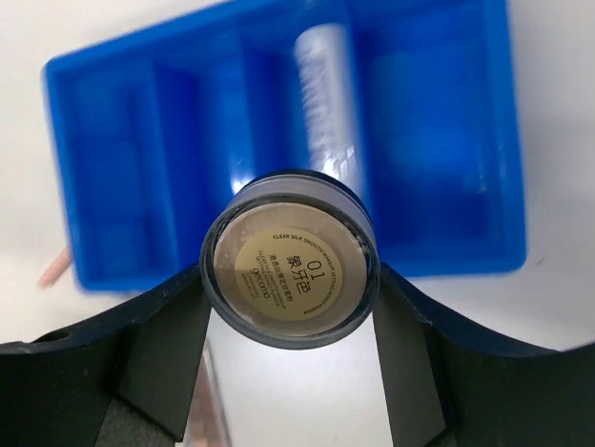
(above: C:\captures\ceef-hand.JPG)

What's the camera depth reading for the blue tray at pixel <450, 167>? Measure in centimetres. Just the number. 28.8
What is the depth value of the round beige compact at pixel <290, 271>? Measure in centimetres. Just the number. 12.2
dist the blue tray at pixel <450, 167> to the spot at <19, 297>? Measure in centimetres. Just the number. 52.6
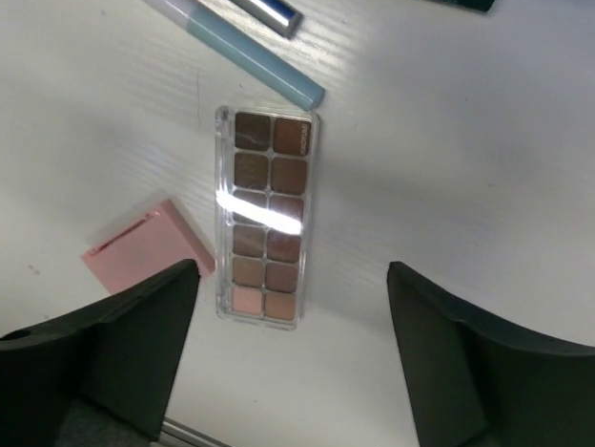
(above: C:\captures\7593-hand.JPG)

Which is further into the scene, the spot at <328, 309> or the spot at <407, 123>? spot at <328, 309>
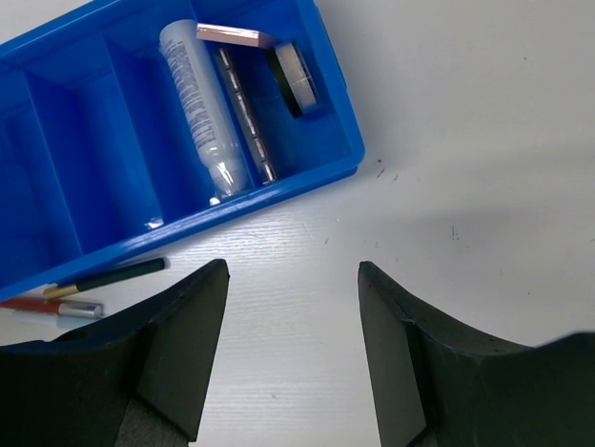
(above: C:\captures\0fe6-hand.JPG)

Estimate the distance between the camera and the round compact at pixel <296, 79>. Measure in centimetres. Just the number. 29.7
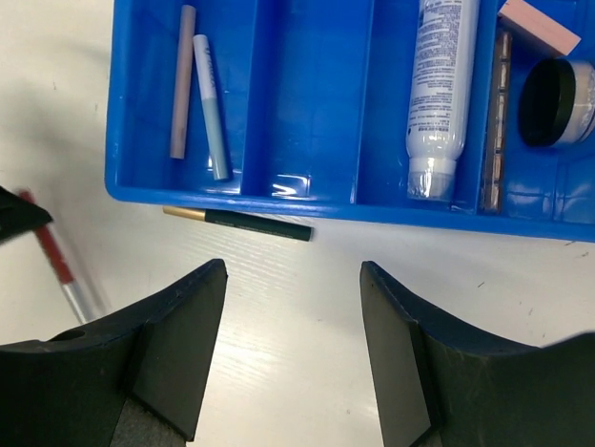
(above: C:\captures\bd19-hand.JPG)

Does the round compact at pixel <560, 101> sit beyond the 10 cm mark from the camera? Yep.
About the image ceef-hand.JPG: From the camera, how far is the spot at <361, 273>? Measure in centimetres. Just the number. 12.0
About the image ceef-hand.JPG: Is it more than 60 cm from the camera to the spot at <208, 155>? Nope.
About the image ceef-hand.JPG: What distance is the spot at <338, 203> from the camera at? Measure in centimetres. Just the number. 11.8
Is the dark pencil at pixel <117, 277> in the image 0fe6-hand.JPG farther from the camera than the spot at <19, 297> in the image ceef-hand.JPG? Nope.
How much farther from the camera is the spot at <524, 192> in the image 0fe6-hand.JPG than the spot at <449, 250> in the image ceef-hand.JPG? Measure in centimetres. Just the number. 7.7
